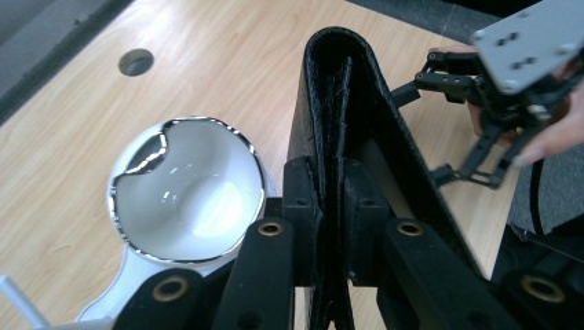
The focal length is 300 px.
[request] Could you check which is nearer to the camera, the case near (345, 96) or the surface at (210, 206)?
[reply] case near (345, 96)
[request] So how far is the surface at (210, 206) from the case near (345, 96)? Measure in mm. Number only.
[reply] 252
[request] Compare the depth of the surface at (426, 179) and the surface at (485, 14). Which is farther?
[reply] surface at (485, 14)
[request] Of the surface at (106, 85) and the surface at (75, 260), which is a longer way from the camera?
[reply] surface at (106, 85)
